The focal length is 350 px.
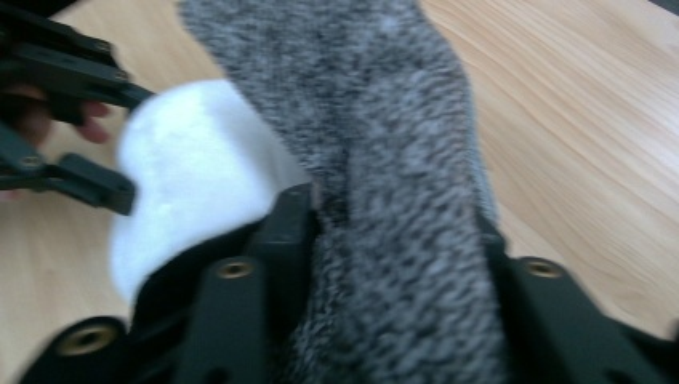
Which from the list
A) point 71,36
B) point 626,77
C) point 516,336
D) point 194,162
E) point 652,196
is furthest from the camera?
point 626,77

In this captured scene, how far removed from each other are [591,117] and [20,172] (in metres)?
0.319

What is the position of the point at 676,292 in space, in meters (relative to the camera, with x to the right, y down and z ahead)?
(0.183, 0.054, 0.188)

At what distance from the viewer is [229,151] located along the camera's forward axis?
15.1cm

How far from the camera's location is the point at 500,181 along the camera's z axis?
225mm

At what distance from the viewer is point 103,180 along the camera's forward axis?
0.512 feet

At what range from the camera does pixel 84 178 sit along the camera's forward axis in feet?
0.503

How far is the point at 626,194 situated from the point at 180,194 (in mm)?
251

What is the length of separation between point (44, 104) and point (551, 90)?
0.323 metres

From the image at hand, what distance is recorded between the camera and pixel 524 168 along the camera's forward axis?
8.89 inches

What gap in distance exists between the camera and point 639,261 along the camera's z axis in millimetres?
196

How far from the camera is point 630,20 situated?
0.257m

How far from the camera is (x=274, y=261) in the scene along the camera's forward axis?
7.6 cm

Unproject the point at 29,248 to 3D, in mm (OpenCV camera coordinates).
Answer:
(-231, 43, 258)

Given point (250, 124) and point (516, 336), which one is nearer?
point (516, 336)

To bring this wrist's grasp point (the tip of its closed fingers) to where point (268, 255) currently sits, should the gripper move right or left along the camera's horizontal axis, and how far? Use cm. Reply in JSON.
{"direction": "left", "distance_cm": 2.4}

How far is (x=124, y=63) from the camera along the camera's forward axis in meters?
0.323

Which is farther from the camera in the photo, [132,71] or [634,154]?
[132,71]

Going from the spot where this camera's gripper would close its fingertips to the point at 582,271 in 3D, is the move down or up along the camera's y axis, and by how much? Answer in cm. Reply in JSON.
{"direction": "down", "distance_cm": 3.9}

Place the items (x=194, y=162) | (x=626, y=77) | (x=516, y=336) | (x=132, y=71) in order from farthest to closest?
(x=132, y=71)
(x=626, y=77)
(x=194, y=162)
(x=516, y=336)

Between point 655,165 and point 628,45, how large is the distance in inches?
3.80

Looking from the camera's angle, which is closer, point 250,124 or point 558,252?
point 250,124

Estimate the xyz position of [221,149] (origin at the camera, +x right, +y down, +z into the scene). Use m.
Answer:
(-0.051, -0.018, 0.152)

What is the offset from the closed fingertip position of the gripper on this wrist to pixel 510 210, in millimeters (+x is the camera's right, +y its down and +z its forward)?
(98, 5, 105)

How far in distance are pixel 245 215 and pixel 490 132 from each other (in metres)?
0.183

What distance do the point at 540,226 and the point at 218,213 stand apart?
0.185 m

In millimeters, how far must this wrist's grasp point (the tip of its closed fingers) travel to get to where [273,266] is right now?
44
